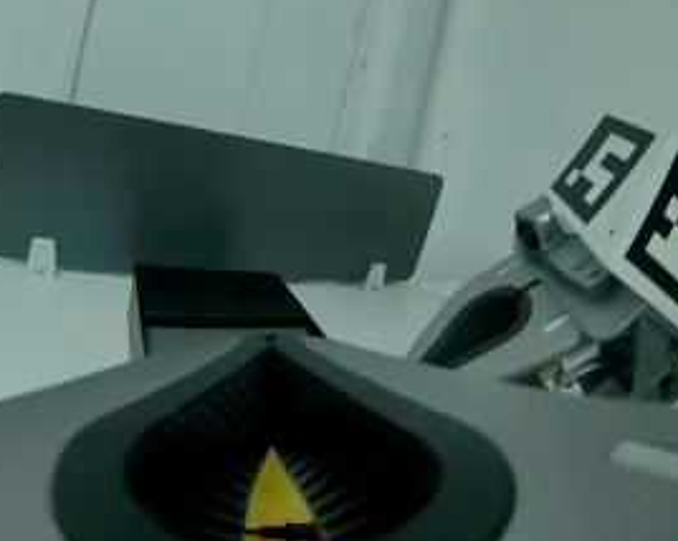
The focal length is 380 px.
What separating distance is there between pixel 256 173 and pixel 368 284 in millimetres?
350

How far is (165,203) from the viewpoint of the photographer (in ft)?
1.696

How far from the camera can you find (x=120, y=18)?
445 millimetres

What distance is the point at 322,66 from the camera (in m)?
0.672

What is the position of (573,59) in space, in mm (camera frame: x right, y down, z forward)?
(582, -454, 768)

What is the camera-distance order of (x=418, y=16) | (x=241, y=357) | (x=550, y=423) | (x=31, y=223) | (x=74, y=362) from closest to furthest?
(x=550, y=423)
(x=241, y=357)
(x=74, y=362)
(x=31, y=223)
(x=418, y=16)

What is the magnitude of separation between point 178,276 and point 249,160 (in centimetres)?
21.1

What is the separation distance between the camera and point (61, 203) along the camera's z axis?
1.434ft

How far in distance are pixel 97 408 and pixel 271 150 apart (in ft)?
1.786

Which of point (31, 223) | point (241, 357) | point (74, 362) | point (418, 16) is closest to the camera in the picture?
point (241, 357)

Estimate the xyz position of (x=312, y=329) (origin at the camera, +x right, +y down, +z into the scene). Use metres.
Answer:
(-0.031, 0.072, 0.475)

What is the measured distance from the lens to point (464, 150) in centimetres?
93.5

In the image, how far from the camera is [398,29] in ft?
2.055

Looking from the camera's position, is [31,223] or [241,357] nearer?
[241,357]

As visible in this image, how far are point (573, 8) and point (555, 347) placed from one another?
97.5 cm

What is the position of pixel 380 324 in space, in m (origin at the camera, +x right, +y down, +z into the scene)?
(0.073, 0.096, 0.701)

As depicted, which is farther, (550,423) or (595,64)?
(595,64)

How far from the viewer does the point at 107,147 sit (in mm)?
433

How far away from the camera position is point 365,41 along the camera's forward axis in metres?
0.655

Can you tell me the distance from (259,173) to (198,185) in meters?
0.098

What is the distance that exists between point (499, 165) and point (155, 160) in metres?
0.831

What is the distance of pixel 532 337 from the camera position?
7.56 inches

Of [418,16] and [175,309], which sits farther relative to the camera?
[418,16]
